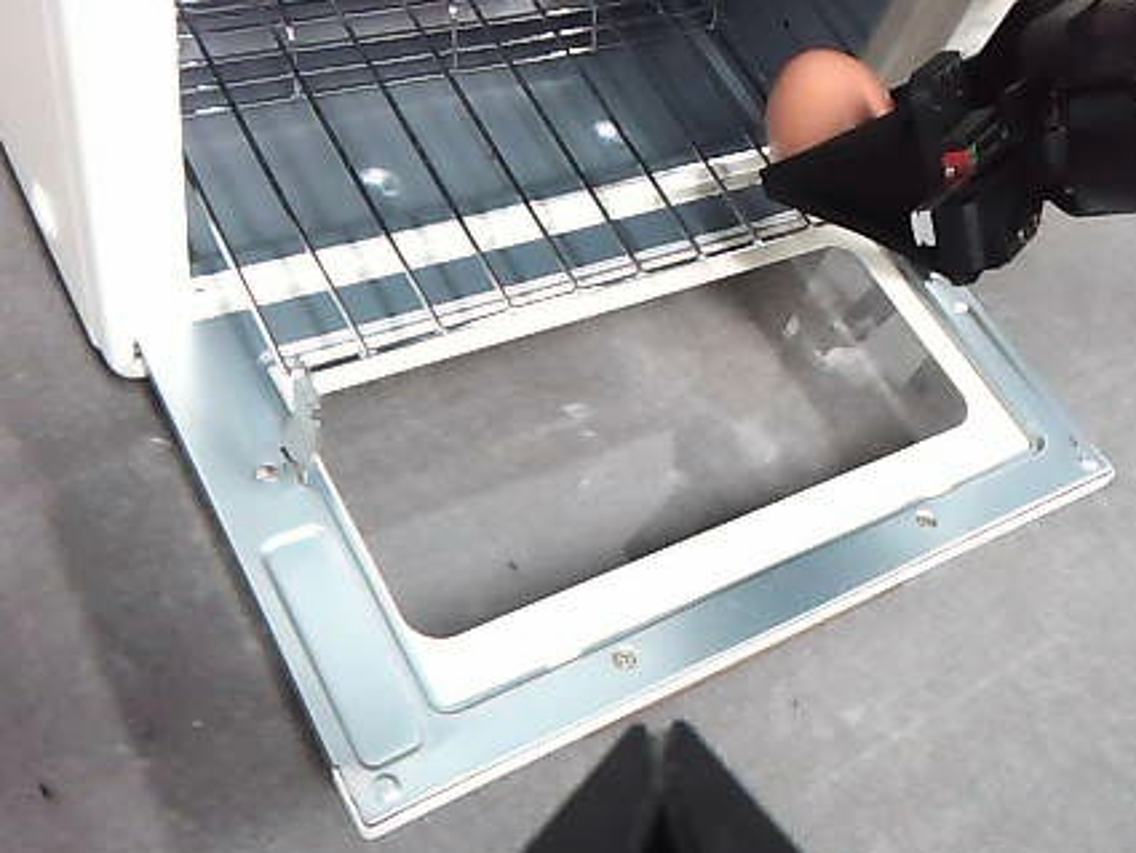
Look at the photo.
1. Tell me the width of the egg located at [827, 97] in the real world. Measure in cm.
My estimate is 4.1 cm.
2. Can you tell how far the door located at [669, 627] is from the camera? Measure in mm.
I'd say 370 mm.
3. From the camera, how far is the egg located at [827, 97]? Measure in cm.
Looks like 42.2 cm.
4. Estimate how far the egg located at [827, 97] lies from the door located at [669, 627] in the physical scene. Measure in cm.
Straight line: 19.3 cm.
